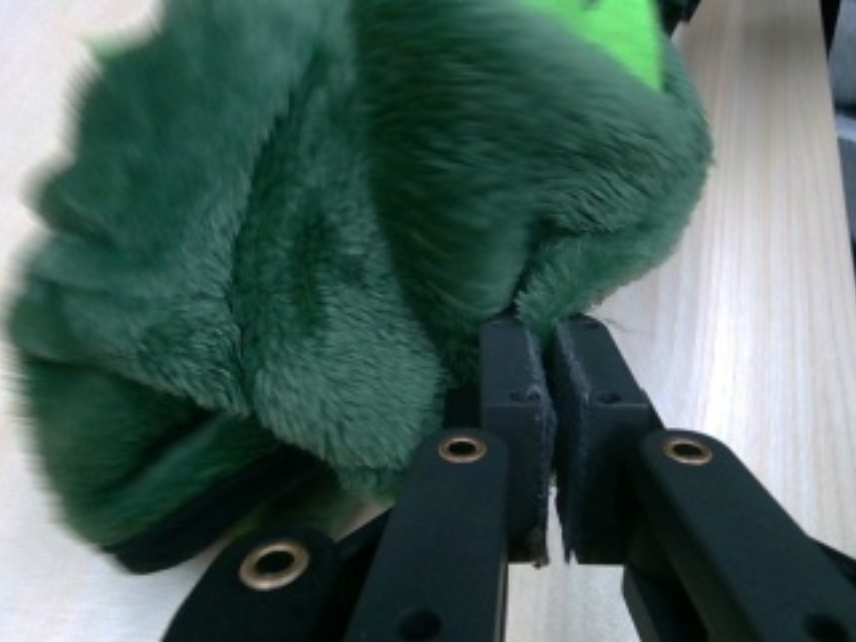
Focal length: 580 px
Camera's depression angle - 62 degrees
